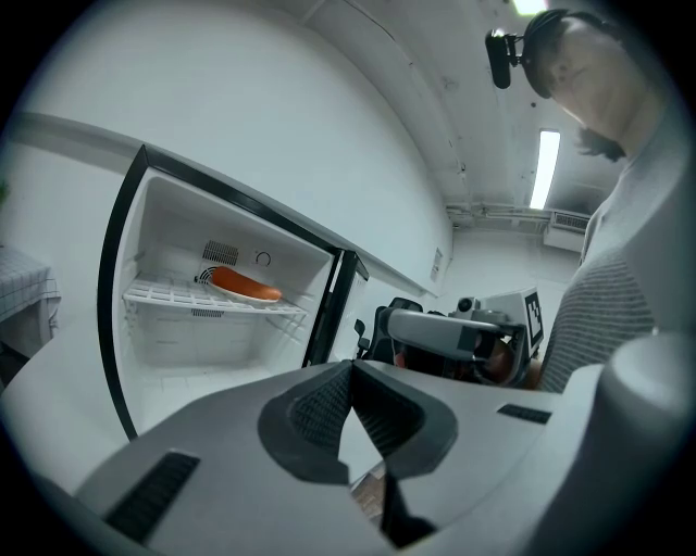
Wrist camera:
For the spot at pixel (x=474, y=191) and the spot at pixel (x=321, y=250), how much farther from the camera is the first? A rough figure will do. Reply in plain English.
It's 6 feet deeper.
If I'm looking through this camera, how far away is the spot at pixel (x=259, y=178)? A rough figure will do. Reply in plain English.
The camera is 2 feet from the spot at pixel (x=259, y=178).
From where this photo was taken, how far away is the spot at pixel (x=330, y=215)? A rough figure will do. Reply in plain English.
Somewhere near 3 feet.
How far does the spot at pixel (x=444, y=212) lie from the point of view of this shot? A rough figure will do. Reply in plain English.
9 feet or so.
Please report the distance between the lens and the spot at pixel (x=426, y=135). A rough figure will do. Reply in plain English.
It's 5 feet away.
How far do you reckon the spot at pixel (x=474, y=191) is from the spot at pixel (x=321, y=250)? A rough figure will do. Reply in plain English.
About 10 feet apart.
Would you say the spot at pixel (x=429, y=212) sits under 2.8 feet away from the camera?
no
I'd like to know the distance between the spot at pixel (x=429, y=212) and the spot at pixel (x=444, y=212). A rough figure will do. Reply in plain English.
I'd say 3 feet.
